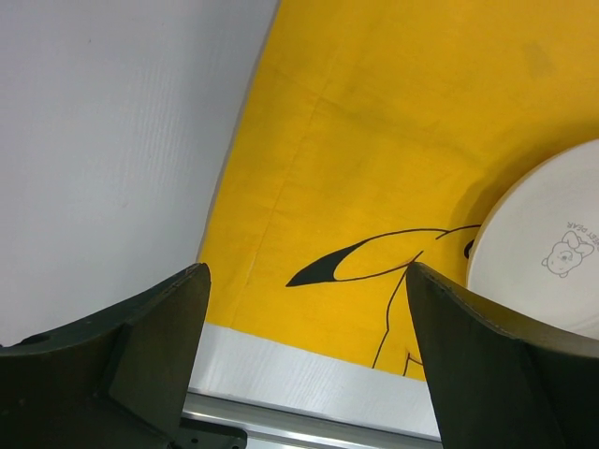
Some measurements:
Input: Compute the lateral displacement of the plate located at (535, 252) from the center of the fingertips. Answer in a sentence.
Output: The side-to-side move that centers the gripper on the plate located at (535, 252) is 18.7 centimeters right.
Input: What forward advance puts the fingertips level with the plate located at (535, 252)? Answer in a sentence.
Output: The remaining forward travel before the fingers are even with the plate located at (535, 252) is 9.4 centimeters.
